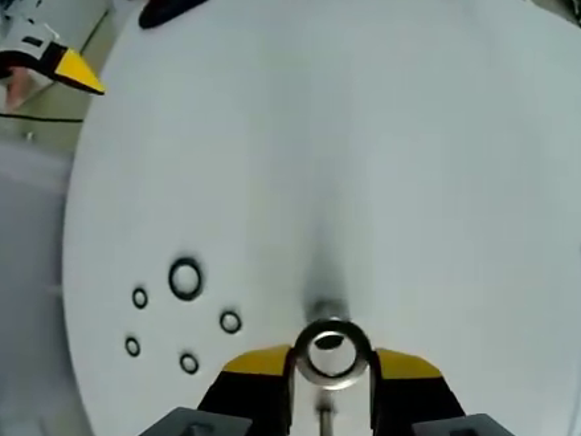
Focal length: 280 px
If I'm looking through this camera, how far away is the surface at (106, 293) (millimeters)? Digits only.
220
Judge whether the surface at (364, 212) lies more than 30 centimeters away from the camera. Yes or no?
no
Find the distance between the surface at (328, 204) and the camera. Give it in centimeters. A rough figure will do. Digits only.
21
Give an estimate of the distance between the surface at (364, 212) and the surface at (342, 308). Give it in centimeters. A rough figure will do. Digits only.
7
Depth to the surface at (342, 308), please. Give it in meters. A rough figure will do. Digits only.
0.19
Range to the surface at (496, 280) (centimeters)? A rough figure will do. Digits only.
18
